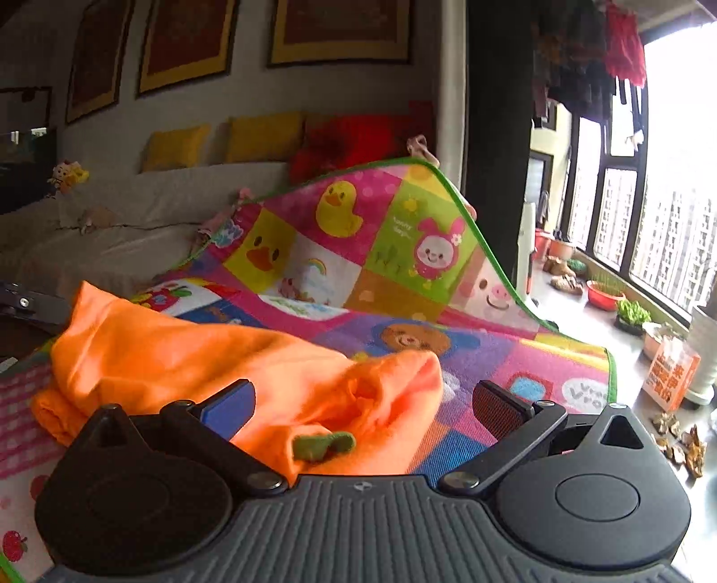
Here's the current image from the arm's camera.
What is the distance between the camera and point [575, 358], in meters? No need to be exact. Approximately 0.37 meters.
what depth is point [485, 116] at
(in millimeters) Approximately 978 millimeters.
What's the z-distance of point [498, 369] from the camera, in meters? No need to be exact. Approximately 0.35 meters.
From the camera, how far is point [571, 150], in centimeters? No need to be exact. Approximately 298 centimeters.
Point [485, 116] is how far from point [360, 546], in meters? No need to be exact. Approximately 1.24 meters.
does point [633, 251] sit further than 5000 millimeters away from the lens No.
